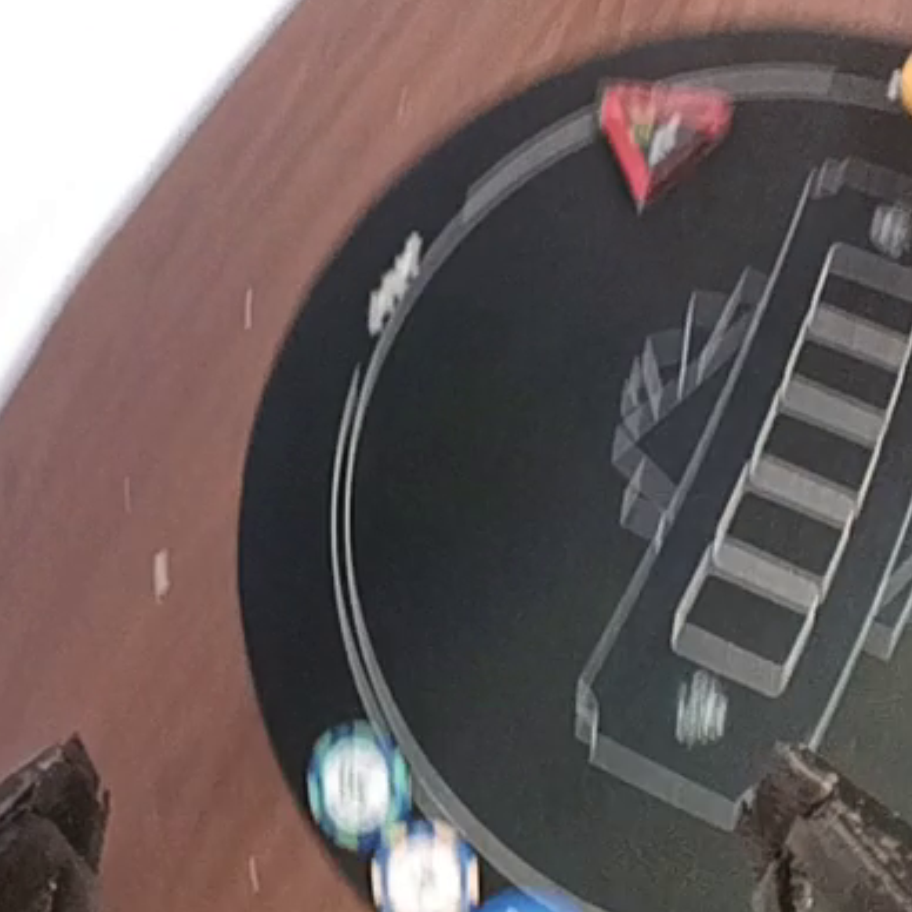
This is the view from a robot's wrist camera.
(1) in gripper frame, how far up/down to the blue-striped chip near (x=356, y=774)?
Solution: down by 15.7 centimeters
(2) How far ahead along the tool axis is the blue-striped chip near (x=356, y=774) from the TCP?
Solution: around 12.8 centimeters
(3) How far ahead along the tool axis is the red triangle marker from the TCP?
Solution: around 31.2 centimeters
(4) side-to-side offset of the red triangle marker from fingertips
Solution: right by 11.4 centimeters
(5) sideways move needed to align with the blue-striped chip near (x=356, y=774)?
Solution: left by 2.5 centimeters
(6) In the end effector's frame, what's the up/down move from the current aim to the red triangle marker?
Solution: up by 5.7 centimeters
